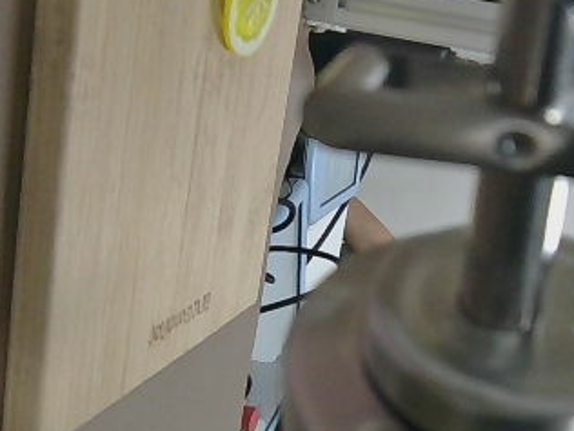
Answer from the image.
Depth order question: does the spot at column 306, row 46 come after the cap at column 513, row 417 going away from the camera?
yep
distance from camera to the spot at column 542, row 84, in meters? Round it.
approximately 0.14 meters
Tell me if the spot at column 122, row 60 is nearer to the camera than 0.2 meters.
nope
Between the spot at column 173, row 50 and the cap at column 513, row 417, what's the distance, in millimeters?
approximately 262 millimeters
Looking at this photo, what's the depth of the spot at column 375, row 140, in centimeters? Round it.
approximately 16 centimeters
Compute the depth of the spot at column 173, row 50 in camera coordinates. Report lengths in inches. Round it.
approximately 14 inches
